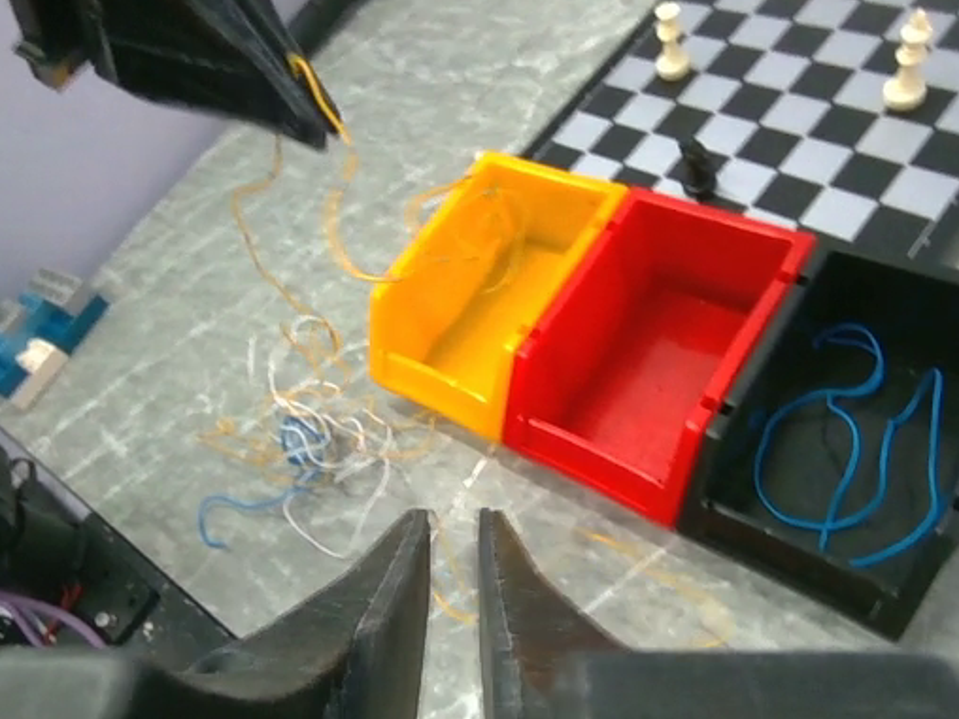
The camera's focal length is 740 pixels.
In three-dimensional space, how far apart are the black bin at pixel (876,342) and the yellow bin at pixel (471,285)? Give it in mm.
282 millimetres
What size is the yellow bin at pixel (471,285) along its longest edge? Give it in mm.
182 millimetres
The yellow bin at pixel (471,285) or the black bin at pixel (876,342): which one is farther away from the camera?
the yellow bin
